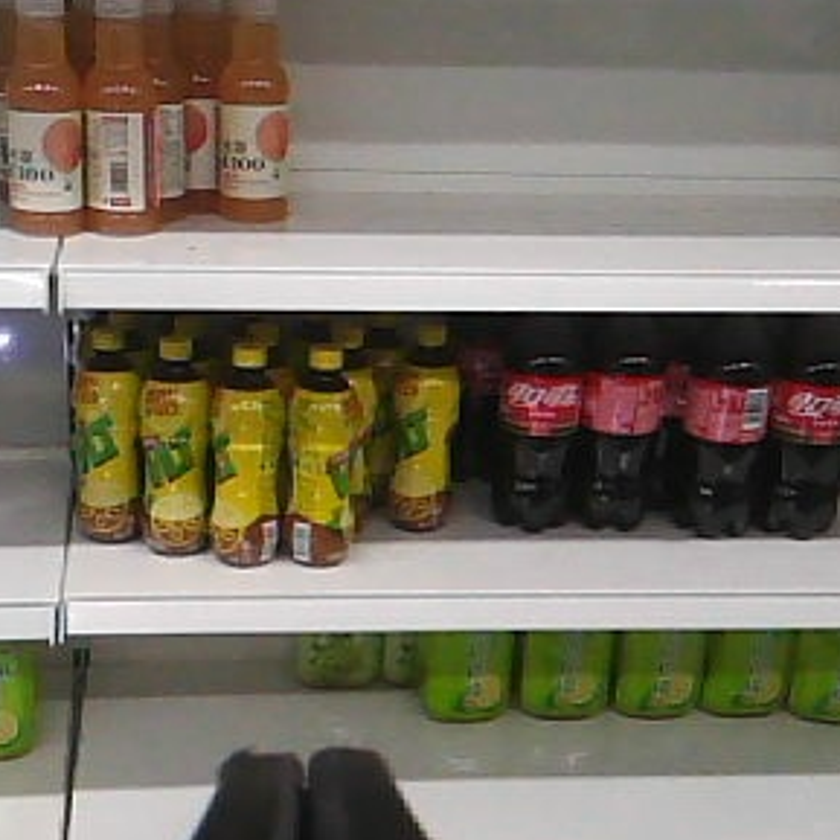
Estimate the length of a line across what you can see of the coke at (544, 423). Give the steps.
Real size ~ 7.5 cm
Opposite edges: (498, 418), (576, 427)
Size in the image = sqrt((576 - 498)**2 + (427 - 418)**2) = 79 px
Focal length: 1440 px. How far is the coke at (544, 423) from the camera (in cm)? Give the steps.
Depth = focal length * real size / size in the image = 1440 * 7.5 / 79 = 136.7 cm
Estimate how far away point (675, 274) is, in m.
1.189
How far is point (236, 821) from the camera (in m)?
0.102
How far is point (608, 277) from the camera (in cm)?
117.9
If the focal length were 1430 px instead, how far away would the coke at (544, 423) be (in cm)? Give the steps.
Depth = focal length * real size / size in the image = 1430 * 7.5 / 79 = 135.8 cm
